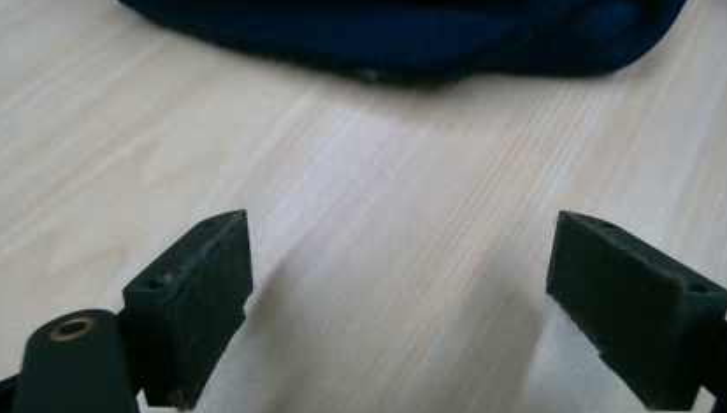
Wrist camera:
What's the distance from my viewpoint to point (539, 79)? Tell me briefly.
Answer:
Point (539, 79) sits 143 millimeters from the camera.
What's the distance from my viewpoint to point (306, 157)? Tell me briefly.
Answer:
Point (306, 157) sits 130 millimeters from the camera.
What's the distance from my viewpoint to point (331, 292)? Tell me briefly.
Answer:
Point (331, 292) sits 111 millimeters from the camera.
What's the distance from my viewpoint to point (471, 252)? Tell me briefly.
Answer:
Point (471, 252) sits 116 millimeters from the camera.
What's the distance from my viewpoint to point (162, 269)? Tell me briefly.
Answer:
Point (162, 269) sits 66 millimeters from the camera.
